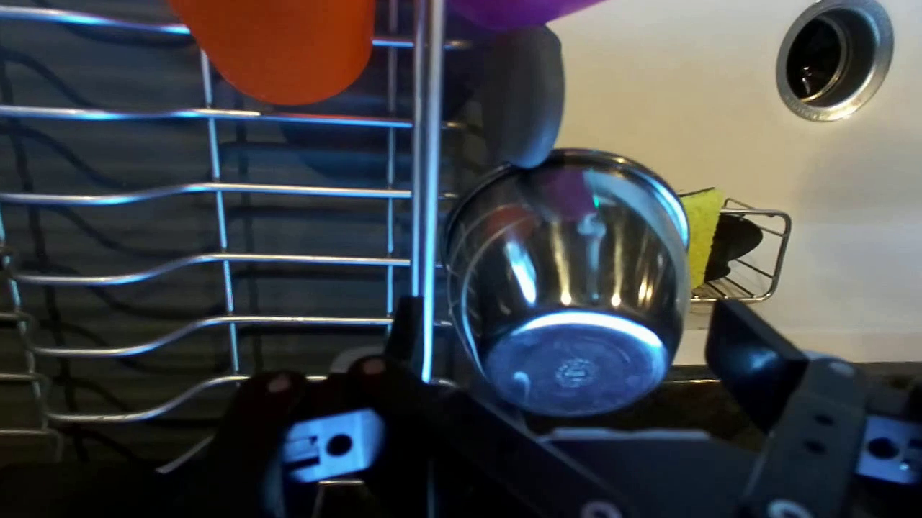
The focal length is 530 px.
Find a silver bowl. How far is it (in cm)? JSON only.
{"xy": [565, 242], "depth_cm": 15.7}
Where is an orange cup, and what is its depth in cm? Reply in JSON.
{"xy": [286, 47], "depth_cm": 16.2}
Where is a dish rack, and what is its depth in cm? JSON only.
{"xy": [158, 232], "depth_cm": 24.7}
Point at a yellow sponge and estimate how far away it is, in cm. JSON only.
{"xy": [702, 202], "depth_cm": 35.2}
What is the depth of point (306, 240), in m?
0.255
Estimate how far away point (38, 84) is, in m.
0.221
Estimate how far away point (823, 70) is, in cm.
51.8
